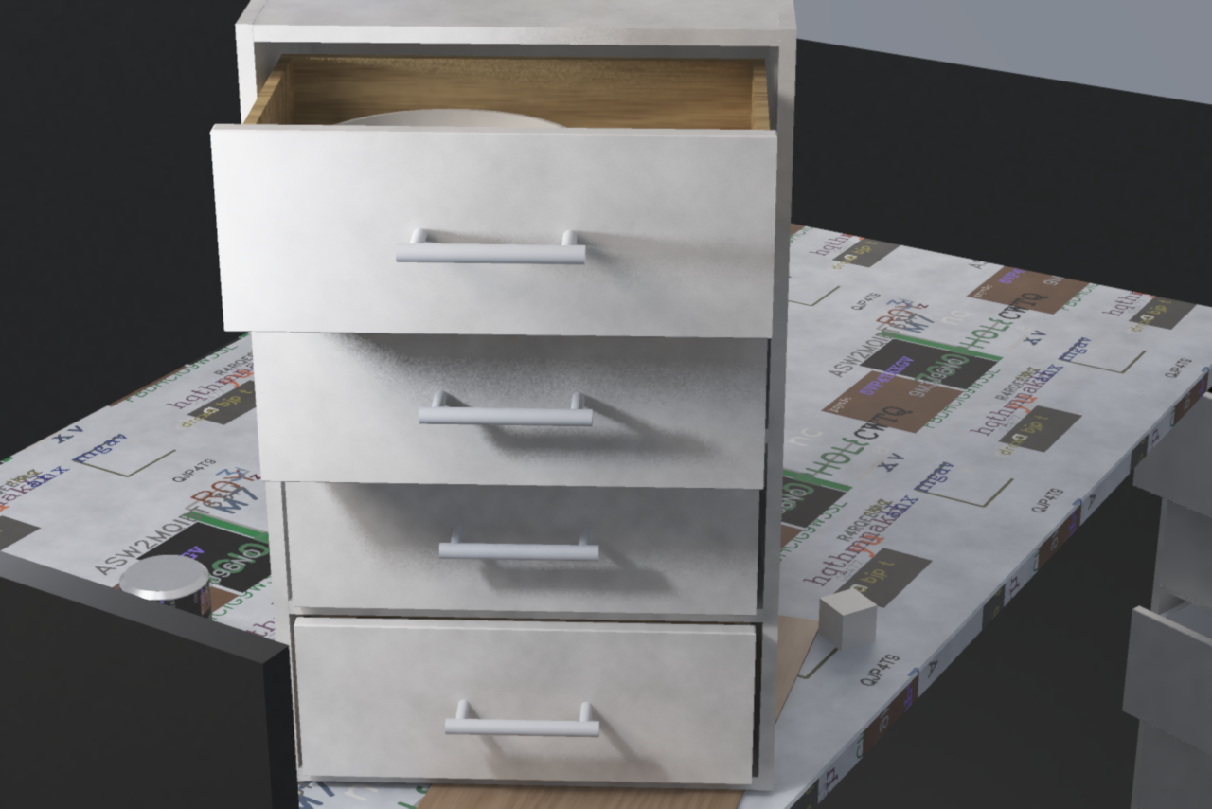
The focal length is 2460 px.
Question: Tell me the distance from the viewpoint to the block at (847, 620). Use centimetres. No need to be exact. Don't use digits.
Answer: one hundred ninety-five centimetres

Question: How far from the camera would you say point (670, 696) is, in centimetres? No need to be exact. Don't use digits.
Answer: one hundred seventy-three centimetres

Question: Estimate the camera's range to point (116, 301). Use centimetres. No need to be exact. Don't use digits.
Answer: four hundred ninety-two centimetres

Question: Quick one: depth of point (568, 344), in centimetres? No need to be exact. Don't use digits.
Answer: one hundred fifty-four centimetres

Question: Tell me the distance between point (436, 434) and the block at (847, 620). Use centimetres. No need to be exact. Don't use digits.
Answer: fifty-one centimetres

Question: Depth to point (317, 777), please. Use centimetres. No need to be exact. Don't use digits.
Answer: one hundred seventy-nine centimetres

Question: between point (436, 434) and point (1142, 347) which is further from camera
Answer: point (1142, 347)

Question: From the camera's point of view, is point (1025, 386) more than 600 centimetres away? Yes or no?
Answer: no

